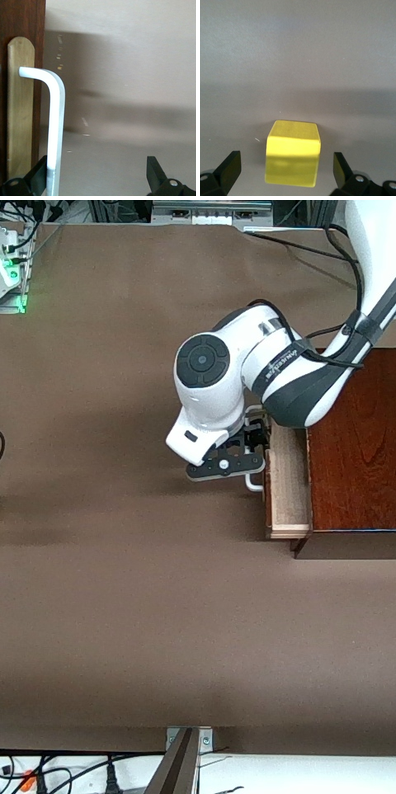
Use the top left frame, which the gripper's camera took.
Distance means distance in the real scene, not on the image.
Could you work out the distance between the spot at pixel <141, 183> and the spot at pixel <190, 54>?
around 23.2 cm
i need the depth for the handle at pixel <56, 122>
around 12.5 cm
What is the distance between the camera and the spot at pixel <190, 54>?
around 22.4 cm
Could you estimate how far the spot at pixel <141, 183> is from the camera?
around 27.5 cm
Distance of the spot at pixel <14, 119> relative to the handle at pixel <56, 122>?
around 3.9 cm
